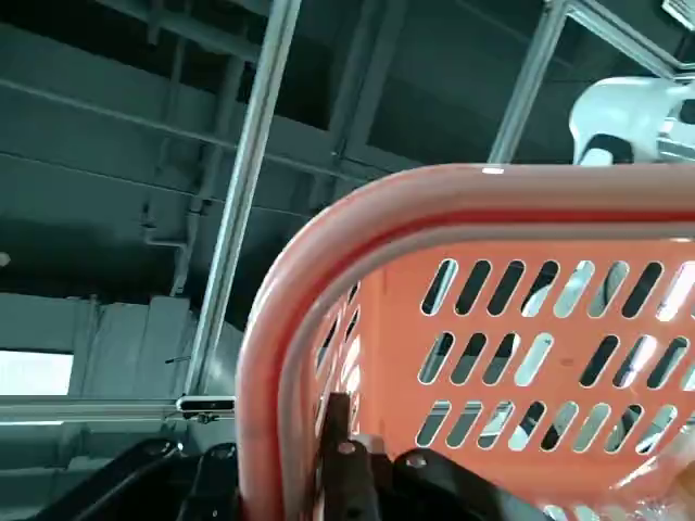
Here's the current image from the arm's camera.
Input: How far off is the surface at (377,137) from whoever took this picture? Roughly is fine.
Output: about 287 cm
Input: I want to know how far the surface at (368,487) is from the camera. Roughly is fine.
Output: about 9 cm
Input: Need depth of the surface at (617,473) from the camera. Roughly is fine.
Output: about 22 cm
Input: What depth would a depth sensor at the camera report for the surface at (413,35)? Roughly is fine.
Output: about 273 cm
